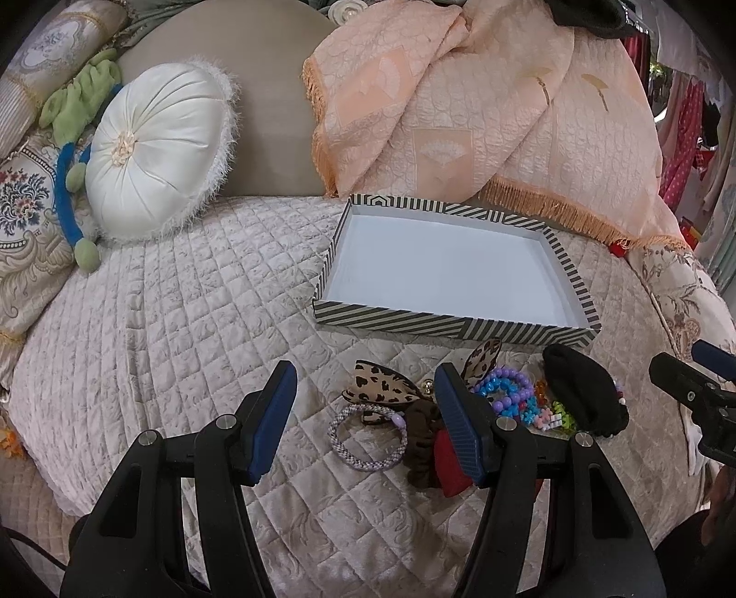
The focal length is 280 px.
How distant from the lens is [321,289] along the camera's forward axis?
0.29 meters

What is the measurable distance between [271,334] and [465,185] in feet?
1.24

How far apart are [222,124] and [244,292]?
0.31 metres

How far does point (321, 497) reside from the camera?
0.563 ft

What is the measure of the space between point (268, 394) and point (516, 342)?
10.56 inches

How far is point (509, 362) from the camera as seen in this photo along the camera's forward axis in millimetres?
259

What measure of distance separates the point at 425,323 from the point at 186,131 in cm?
46.6

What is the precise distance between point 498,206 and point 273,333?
424mm

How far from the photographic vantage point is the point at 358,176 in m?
0.45

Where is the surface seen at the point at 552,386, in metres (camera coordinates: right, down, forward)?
(0.184, 0.083, 0.223)

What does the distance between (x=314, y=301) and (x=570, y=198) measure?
0.50 metres

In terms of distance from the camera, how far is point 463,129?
37.8 cm

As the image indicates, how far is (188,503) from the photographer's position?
0.493ft

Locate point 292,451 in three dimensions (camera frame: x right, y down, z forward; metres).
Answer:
(-0.056, 0.118, 0.196)

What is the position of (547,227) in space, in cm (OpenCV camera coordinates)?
(30.3, -12.3, 38.8)

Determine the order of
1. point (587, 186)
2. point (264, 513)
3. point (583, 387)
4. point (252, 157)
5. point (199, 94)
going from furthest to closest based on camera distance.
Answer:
point (252, 157) > point (587, 186) > point (199, 94) > point (583, 387) > point (264, 513)

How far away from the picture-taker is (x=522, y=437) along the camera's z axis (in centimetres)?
6.7

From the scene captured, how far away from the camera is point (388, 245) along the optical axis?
38.1 centimetres

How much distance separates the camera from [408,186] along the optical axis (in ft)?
1.48

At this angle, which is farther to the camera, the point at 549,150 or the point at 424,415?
the point at 549,150

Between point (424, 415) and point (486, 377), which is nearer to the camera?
point (424, 415)

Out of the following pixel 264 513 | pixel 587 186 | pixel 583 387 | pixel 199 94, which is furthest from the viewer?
pixel 587 186
